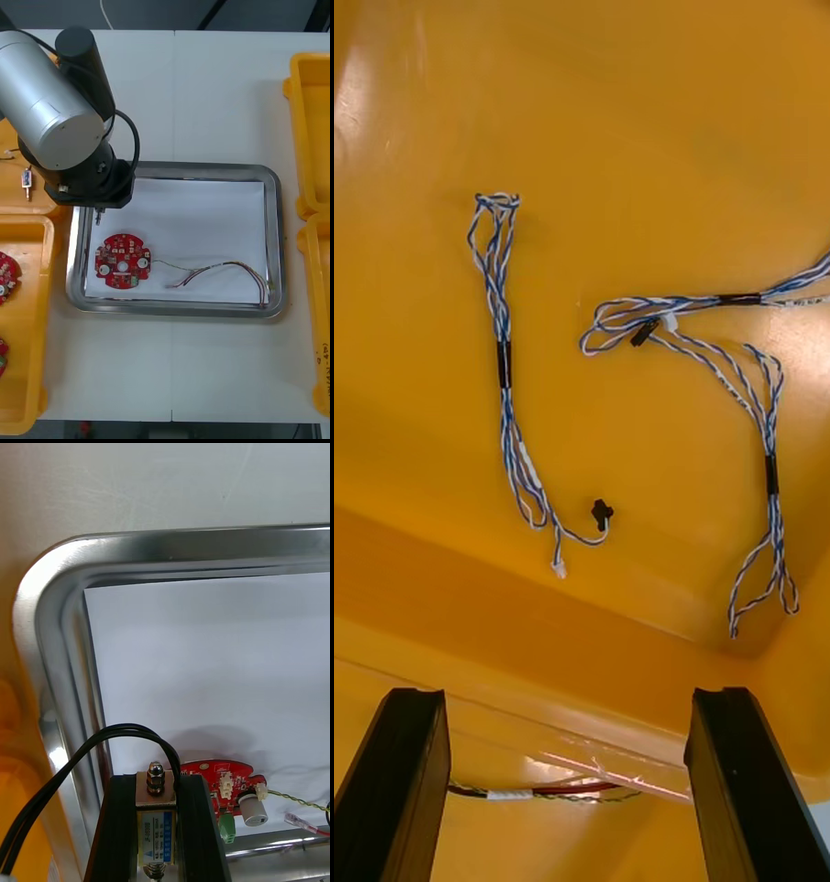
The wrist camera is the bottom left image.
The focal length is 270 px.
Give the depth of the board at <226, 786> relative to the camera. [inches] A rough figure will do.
Close to 7 in.

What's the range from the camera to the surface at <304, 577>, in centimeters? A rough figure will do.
Approximately 14 cm.

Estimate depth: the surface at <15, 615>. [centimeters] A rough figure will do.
Looks like 11 cm.

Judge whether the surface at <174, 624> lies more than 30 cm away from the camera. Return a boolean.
False

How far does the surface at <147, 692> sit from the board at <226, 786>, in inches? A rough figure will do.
Somewhere around 3 in.

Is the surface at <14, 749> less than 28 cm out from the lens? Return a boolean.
True

